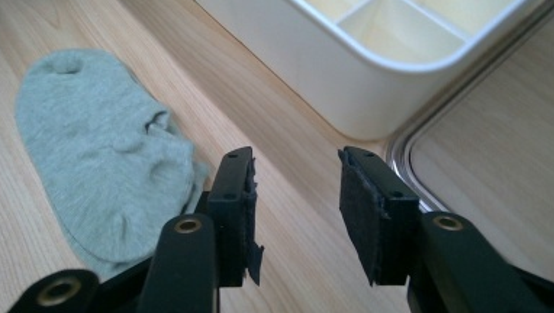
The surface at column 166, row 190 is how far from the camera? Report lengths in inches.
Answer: Maybe 6.9 inches.
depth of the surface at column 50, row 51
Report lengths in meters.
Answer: Approximately 0.222 meters.
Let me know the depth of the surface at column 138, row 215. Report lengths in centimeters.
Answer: The surface at column 138, row 215 sits about 17.1 centimeters away.
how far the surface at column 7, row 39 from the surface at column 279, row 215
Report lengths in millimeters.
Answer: ~241 millimeters
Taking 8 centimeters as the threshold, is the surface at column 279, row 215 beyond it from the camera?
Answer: yes
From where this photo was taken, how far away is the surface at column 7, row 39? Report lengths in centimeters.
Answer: It's roughly 22.8 centimeters from the lens.
